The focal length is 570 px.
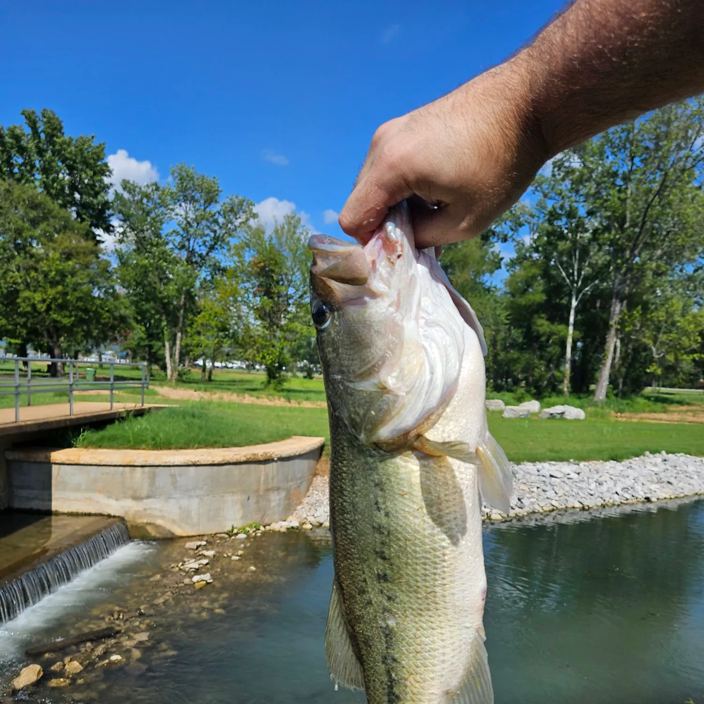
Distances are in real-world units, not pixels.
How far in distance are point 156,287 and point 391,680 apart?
152 feet

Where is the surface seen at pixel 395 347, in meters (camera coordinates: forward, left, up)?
(1.96, -0.15, 0.02)

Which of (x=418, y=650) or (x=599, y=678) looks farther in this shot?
(x=599, y=678)

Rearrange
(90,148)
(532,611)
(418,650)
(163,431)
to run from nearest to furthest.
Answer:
(418,650)
(532,611)
(163,431)
(90,148)

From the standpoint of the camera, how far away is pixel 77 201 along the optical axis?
42.8 metres

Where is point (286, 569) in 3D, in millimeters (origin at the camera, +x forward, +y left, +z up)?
(9922, 1132, -3753)

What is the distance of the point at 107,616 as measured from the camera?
309 inches

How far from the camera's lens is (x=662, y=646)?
7867 millimetres

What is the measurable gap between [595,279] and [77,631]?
38717mm

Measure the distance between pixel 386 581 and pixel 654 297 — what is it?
4165 centimetres

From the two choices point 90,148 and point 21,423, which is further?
point 90,148

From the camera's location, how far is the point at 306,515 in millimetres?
12578

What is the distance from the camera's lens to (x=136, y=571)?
30.8ft

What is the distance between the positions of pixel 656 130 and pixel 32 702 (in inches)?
1415

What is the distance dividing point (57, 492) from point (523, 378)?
41.5 m

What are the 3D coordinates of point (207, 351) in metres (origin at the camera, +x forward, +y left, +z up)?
(39.16, 9.88, 0.02)

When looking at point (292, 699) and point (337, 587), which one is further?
point (292, 699)

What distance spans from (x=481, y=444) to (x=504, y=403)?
102ft

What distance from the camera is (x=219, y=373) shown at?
7656 centimetres

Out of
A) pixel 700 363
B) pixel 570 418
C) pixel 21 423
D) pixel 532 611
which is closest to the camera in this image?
pixel 532 611

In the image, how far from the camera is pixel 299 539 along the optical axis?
11.6 m

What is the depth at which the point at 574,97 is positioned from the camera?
141 cm

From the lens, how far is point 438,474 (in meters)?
2.02
